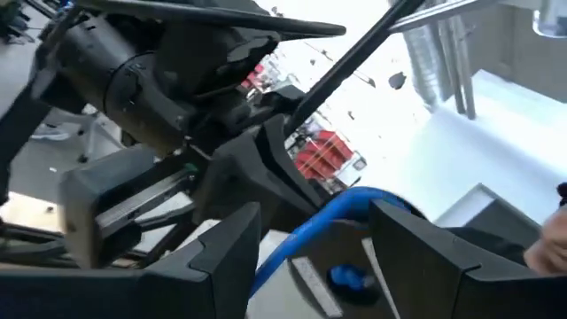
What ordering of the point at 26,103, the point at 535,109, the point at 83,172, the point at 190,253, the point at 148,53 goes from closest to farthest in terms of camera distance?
1. the point at 190,253
2. the point at 83,172
3. the point at 148,53
4. the point at 26,103
5. the point at 535,109

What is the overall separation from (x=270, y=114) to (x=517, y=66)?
12.762 feet

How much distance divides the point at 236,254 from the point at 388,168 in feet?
12.48

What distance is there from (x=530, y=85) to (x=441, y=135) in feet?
3.26

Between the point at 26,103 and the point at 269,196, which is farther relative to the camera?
the point at 26,103

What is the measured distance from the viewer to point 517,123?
3.07 m

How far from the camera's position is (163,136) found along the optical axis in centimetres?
16.9

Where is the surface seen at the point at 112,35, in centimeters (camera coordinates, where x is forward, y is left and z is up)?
(19.1, 11.6, 8.5)

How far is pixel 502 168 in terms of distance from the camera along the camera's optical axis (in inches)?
118.26

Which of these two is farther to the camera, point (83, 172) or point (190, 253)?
point (83, 172)

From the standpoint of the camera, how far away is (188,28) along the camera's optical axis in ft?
0.50

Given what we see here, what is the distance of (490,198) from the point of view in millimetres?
3027

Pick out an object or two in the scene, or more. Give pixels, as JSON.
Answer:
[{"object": "blue cord", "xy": [310, 234]}]

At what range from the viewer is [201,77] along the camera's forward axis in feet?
0.52

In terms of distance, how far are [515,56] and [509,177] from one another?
1.27 meters

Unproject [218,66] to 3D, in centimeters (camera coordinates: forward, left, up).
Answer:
(15.6, 3.6, 5.2)

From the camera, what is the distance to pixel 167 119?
0.542 feet

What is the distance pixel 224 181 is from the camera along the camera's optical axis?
0.529 feet
